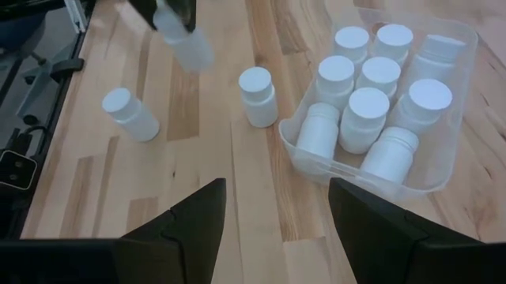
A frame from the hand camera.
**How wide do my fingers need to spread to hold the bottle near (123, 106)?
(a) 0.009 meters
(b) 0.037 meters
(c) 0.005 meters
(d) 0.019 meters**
b

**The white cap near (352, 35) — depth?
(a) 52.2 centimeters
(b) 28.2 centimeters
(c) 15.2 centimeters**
b

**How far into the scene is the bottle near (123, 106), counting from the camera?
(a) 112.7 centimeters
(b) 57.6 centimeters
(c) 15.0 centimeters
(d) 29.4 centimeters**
d

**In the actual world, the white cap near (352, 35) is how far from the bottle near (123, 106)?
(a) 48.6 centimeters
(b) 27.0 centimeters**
b

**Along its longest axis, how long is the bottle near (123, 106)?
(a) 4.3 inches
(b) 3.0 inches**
b

